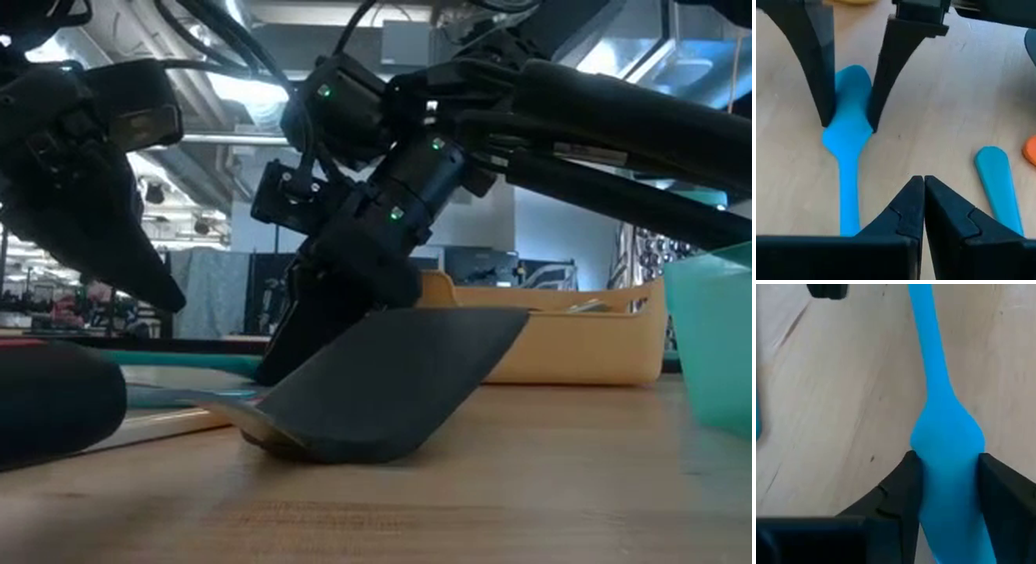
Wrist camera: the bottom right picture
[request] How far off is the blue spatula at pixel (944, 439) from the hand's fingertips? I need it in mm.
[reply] That's about 15 mm.
